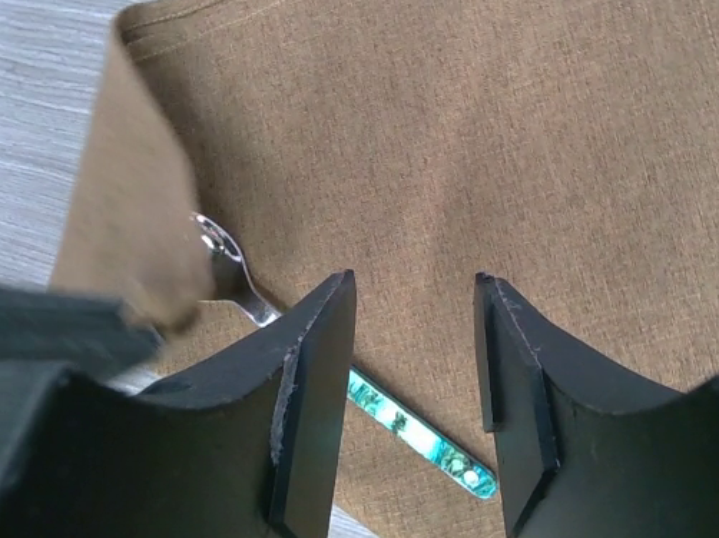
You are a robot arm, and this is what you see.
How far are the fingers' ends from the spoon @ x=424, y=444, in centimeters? 13 cm.
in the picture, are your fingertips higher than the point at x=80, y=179 No.
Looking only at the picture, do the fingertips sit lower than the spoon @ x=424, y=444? No.
